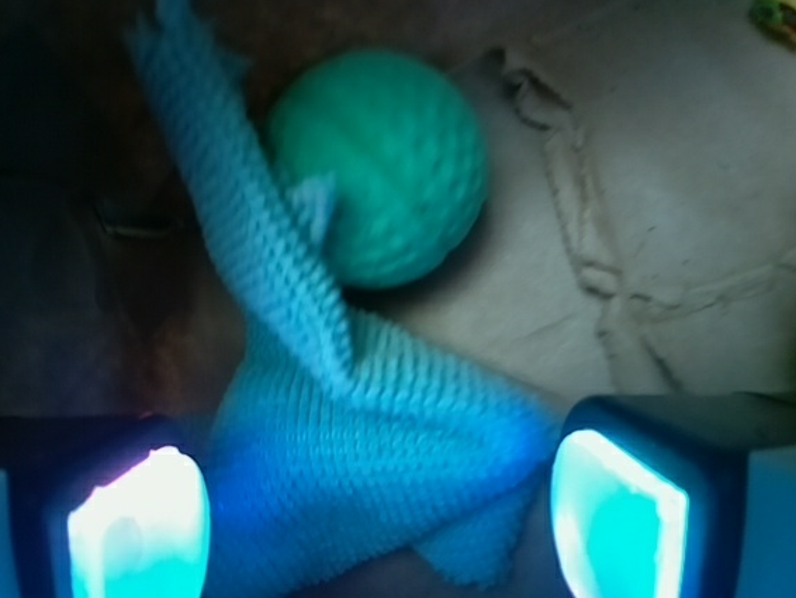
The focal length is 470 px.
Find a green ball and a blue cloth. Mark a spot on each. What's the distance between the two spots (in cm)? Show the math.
Green ball: at (373, 120), depth ≈ 7.5 cm
Blue cloth: at (364, 443), depth ≈ 7.2 cm
Difference in the image plane ≈ 5.1 cm
Depth difference = 7.5 − 7.2 = 0.3 cm
Straight-line distance = √(difference in the image plane² + depth difference²) = √(5.1² + 0.3²) = 5.1 cm
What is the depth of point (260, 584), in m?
0.083
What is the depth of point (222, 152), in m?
0.072
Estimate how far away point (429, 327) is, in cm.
9.8
